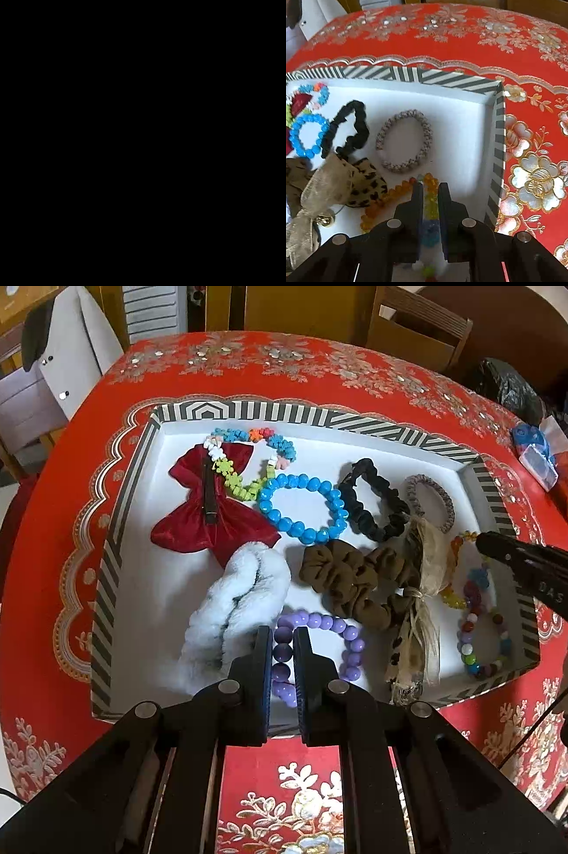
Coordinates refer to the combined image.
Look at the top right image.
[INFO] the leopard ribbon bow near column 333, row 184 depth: 118mm.
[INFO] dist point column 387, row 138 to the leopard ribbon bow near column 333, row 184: 70mm.
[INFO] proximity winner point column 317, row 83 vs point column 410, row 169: Point column 410, row 169.
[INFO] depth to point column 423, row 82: 173mm.
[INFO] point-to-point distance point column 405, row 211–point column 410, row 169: 66mm.
